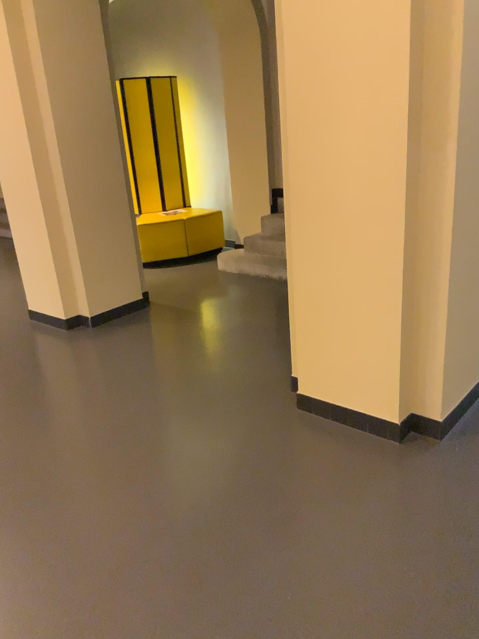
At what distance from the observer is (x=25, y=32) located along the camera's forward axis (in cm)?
344

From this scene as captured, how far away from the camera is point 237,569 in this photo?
177 centimetres

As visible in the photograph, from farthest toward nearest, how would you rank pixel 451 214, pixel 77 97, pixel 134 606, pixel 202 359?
pixel 77 97
pixel 202 359
pixel 451 214
pixel 134 606

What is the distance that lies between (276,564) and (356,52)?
185 cm

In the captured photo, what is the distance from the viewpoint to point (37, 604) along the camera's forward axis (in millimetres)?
1700

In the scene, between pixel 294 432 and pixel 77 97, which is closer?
pixel 294 432

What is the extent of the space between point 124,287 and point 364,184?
8.68 feet

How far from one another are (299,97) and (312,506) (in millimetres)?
1629

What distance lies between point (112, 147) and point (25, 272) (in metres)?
1.21

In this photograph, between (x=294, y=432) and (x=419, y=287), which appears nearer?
(x=419, y=287)

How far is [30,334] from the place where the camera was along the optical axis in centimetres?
409

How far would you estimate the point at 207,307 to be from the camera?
4.39m

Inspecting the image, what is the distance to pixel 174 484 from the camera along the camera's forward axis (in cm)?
222

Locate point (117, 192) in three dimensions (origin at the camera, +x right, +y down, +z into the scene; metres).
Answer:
(-0.93, -0.92, 4.07)

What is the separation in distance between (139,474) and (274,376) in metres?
1.06

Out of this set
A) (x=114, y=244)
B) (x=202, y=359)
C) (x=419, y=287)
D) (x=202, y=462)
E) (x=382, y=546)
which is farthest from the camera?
(x=114, y=244)

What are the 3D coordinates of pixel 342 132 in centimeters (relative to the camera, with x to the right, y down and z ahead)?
(41, -72, 212)

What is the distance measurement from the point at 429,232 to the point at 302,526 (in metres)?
1.23

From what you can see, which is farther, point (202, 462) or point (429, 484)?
point (202, 462)

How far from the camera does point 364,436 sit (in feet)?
8.03

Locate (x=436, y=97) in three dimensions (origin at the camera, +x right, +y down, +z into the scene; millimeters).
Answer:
(725, -786, 1947)

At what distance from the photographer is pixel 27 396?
310 centimetres

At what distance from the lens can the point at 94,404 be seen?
2938 millimetres
